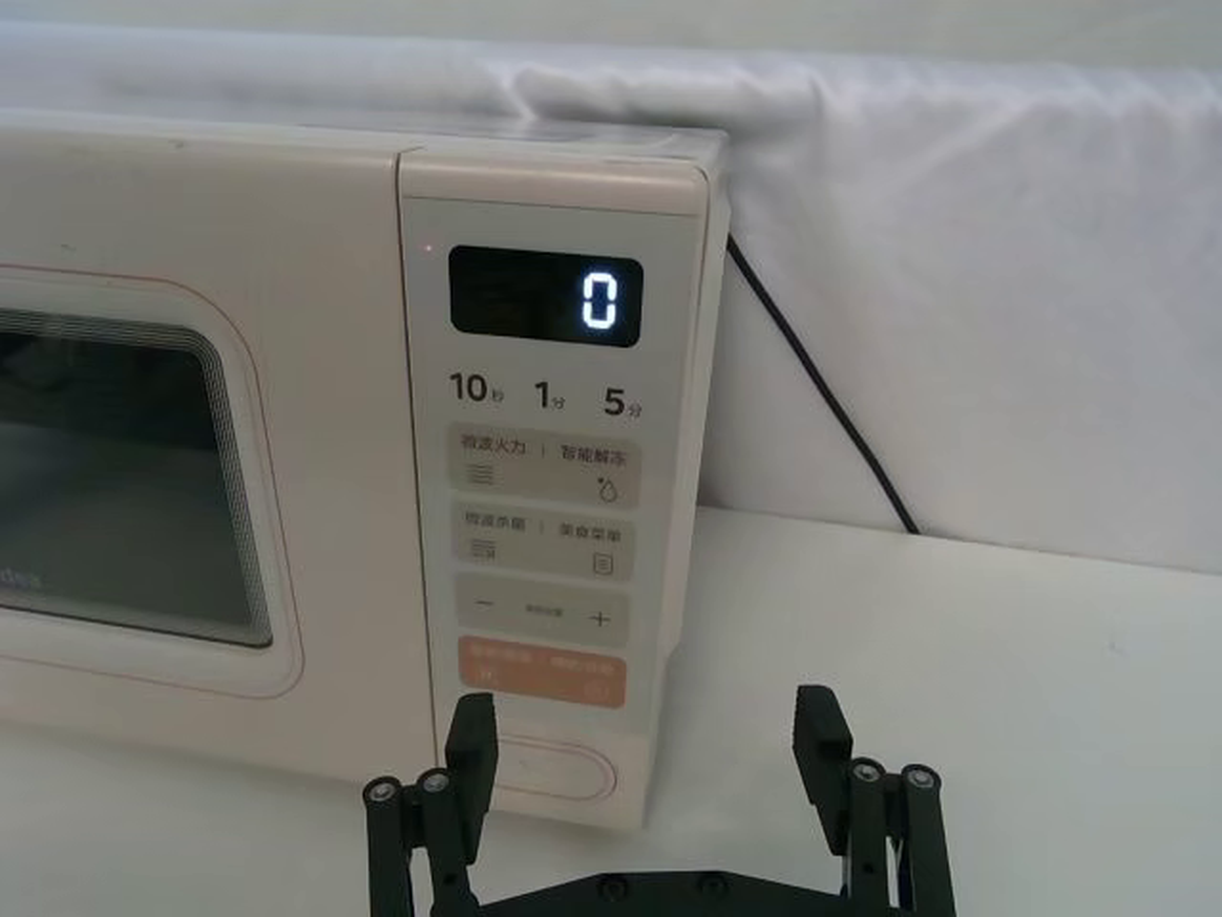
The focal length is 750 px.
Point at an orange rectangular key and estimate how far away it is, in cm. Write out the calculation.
Position in the image: (541, 677)
Opposite edges: (459, 659), (626, 684)
Apparent span = √((626 − 459)² + (684 − 659)²) = 169 px
True span ≈ 6.1 cm
Distance = focal length × true span / apparent span = 750 × 6.1 / 169 = 27.1 cm
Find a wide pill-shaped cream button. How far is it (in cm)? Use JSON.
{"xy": [554, 770], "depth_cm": 28.9}
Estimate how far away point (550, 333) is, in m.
0.211
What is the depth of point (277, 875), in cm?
28.6
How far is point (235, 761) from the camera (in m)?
0.331
